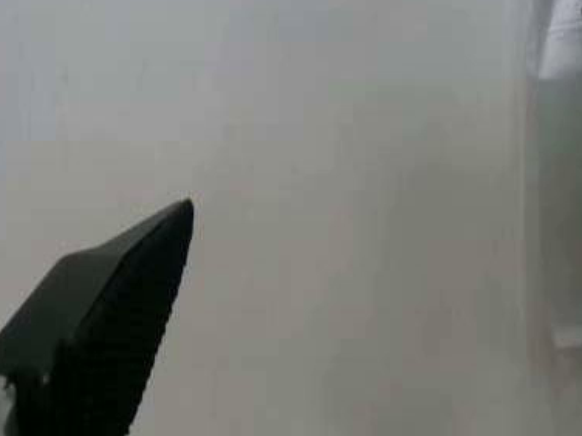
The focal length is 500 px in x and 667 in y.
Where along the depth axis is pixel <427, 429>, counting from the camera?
22.1 inches

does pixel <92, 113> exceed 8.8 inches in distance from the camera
yes

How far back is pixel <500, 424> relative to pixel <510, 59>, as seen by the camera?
3.2 inches

